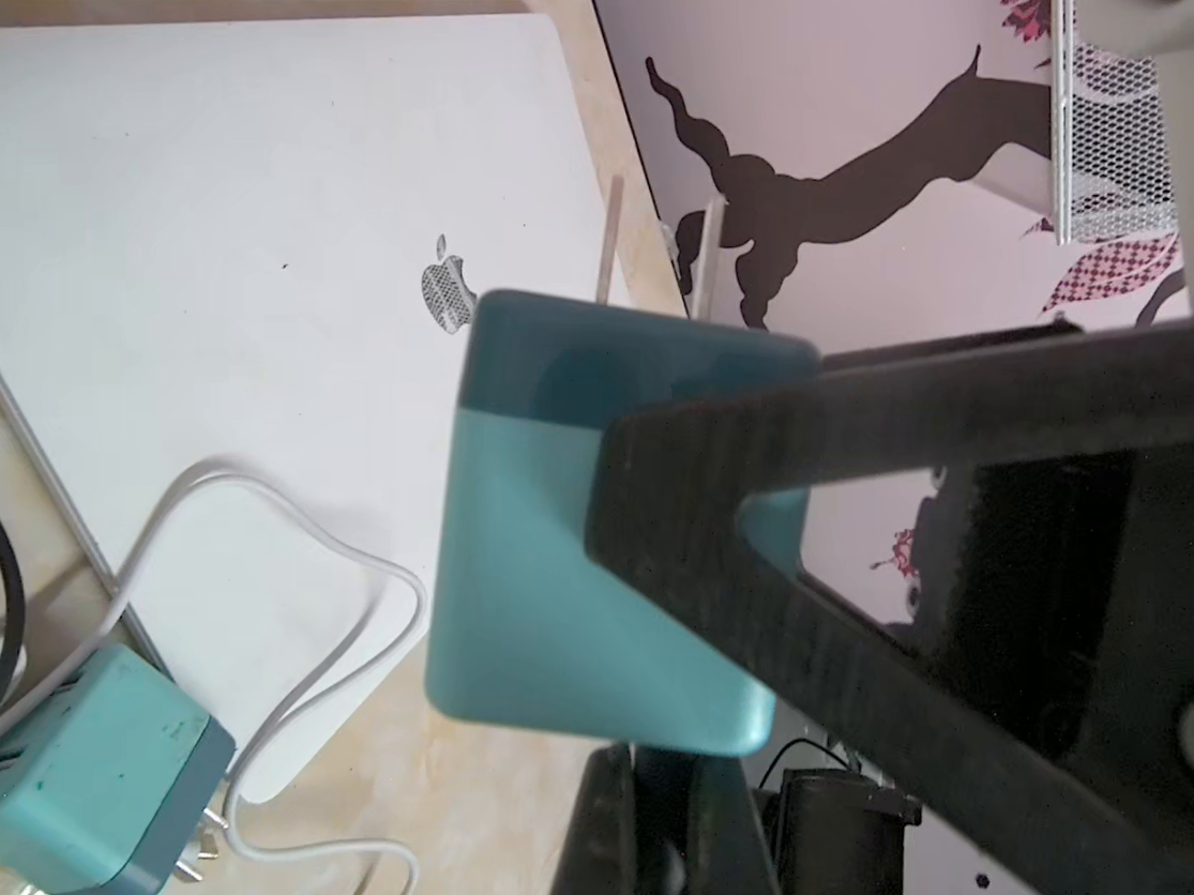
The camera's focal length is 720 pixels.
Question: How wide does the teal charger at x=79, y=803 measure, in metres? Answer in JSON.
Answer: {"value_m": 0.048}

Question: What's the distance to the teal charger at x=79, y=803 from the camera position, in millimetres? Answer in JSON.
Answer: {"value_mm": 165}

